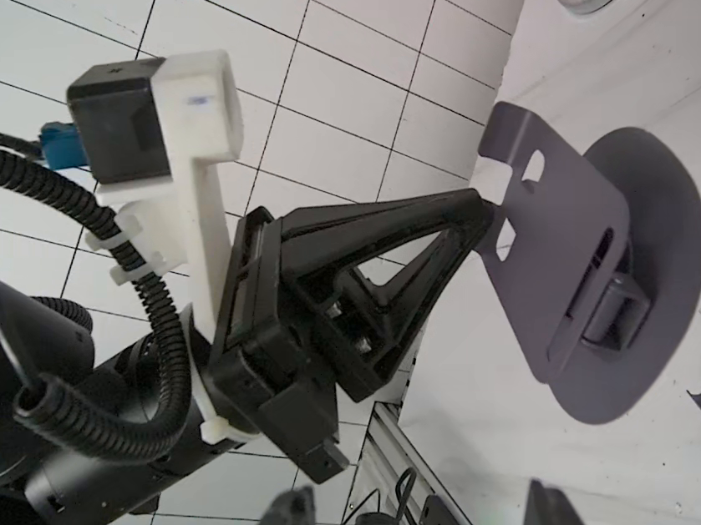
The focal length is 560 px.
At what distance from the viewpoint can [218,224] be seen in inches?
8.18

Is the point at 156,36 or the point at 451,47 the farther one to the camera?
the point at 451,47

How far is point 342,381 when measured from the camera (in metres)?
0.231

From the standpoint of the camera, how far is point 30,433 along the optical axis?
213mm

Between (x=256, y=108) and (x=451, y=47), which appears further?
(x=451, y=47)

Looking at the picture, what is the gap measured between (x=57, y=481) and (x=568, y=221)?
20.7 cm

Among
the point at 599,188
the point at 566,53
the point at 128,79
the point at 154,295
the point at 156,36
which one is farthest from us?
the point at 156,36

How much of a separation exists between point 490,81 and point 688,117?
1.362 ft

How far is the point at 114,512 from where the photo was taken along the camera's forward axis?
0.806ft

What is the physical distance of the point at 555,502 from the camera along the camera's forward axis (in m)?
0.087

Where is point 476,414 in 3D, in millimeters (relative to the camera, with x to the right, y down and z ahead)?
(141, 152, 620)

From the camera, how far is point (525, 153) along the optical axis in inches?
7.82

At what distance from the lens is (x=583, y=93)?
560mm

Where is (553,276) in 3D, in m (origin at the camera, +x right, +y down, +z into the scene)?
(0.066, 0.004, 0.175)

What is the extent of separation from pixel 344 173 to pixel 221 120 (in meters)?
0.594

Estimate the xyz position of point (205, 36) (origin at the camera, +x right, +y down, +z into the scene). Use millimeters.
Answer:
(-175, -262, 691)

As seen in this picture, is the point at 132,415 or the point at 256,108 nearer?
the point at 132,415

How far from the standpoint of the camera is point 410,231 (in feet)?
0.703

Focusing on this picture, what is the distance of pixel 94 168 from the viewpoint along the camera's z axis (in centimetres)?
19.1

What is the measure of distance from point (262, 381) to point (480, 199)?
0.334 ft

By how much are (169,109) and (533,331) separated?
0.437 feet

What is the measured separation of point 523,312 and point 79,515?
186 millimetres

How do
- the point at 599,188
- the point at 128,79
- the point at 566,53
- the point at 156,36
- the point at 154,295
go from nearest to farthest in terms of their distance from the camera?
the point at 599,188 < the point at 128,79 < the point at 154,295 < the point at 566,53 < the point at 156,36
